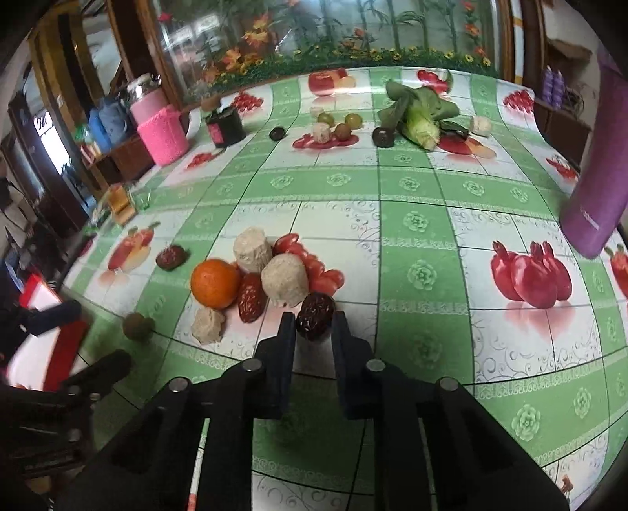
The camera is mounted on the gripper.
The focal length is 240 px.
1. From the camera, how far is the surface at 363,307, in centimeters? Tell me briefly.
Somewhere near 13.7 cm.
2. How far away does the surface at 450,243 sit from the point where this was shot, in centimeters? Answer in a sentence.
Its depth is about 15.3 cm.
3. I need to know which is nearer the camera, the surface at 477,330 or the surface at 394,152. Answer in a sentence.
Pretty sure it's the surface at 477,330.
4. What's the straight distance from the surface at 155,315 over to the surface at 394,152, in centimeters? Answer in a sentence.
The distance is about 28.6 cm.
